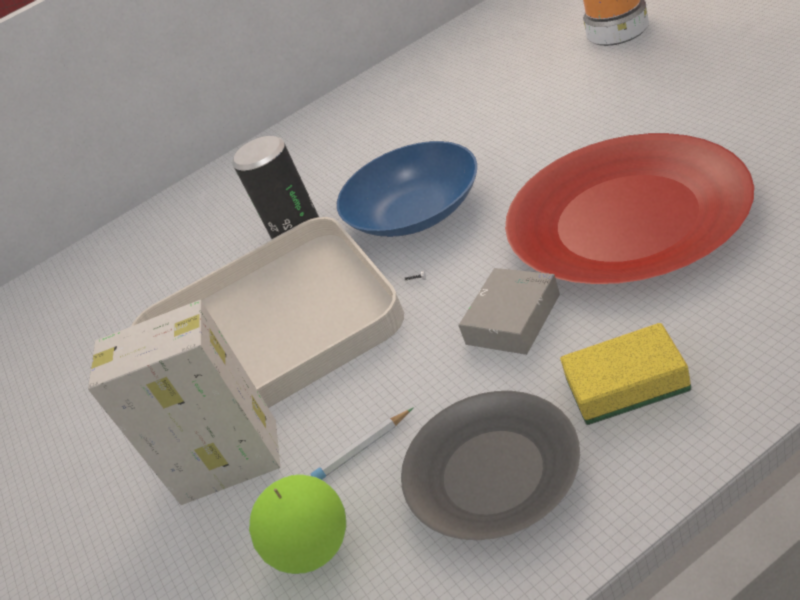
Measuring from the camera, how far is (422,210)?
102.6 cm

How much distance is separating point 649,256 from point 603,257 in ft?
0.147

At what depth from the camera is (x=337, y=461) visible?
76.7 centimetres

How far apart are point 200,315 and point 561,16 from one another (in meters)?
0.829

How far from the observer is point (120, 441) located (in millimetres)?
895

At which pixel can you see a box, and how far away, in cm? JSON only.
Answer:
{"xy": [510, 310], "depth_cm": 81.2}

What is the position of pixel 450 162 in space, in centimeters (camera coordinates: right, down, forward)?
(6.1, -16.6, 105.2)

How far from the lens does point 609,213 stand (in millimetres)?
911

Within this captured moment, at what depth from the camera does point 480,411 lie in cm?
75.1

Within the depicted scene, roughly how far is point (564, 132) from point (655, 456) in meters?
0.505

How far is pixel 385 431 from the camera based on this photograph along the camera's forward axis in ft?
2.555

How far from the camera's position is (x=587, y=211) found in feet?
3.034

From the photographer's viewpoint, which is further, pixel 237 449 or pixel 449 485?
pixel 237 449

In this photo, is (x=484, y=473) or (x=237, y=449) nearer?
(x=484, y=473)

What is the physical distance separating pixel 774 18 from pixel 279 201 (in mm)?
667

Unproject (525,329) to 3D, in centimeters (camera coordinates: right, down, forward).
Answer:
(11.4, 2.7, 79.2)

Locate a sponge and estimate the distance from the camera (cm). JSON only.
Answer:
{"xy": [626, 373], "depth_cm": 70.8}

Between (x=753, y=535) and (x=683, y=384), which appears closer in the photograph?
(x=753, y=535)

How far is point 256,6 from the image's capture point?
1247mm
